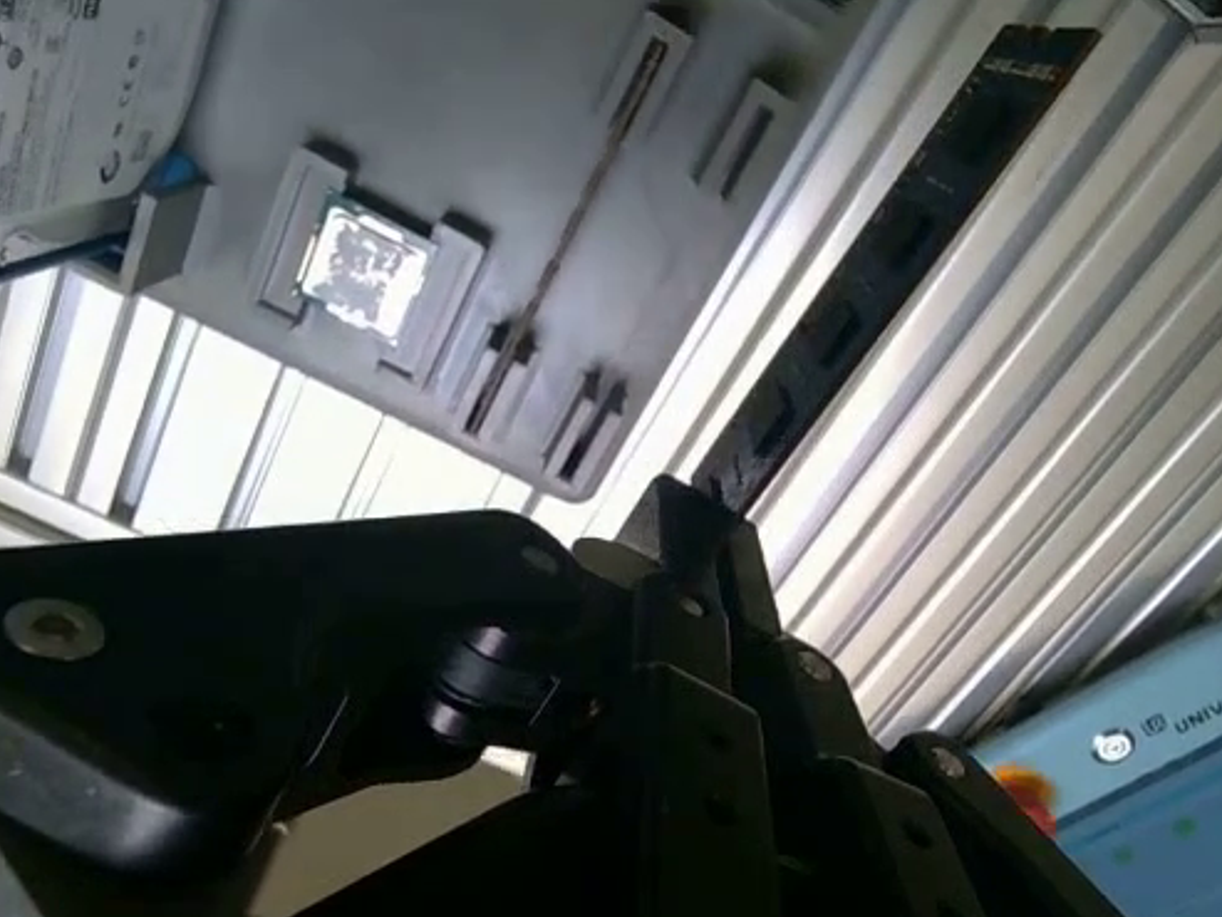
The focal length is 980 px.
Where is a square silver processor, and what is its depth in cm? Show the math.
Pixel: (365, 268)
Endpoints: (313, 244), (415, 295)
Size in the image = √((415 − 313)² + (295 − 244)²) = 114 px
Physical size ≈ 3.5 cm
Distance from the camera = focal length × physical size / size in the image = 980 × 3.5 / 114 = 30.1 cm
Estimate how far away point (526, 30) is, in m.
0.290
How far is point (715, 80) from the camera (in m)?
0.296
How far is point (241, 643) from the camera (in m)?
0.078
